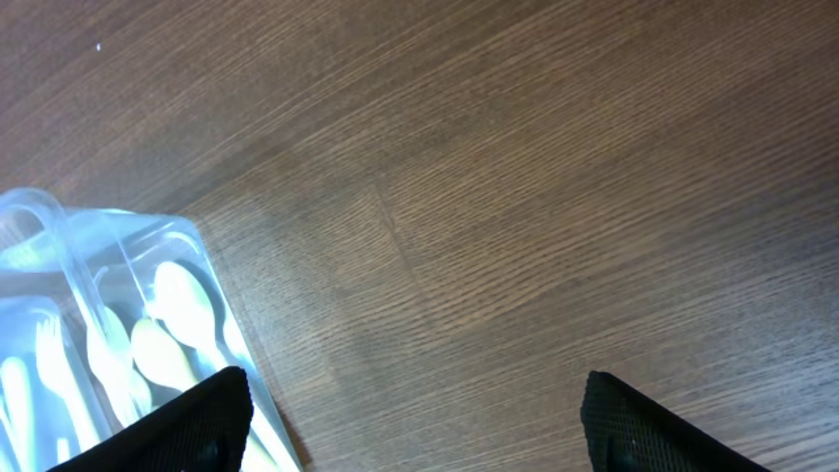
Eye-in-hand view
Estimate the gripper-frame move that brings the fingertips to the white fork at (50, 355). left 27.2 centimetres, down 14.0 centimetres, forward 17.3 centimetres
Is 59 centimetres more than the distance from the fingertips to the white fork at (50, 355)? yes
